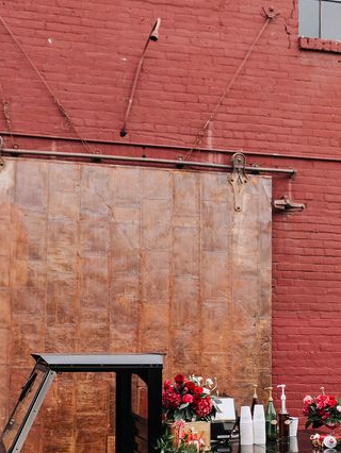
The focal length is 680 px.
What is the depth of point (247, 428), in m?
4.926
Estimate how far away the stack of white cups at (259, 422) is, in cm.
498.8
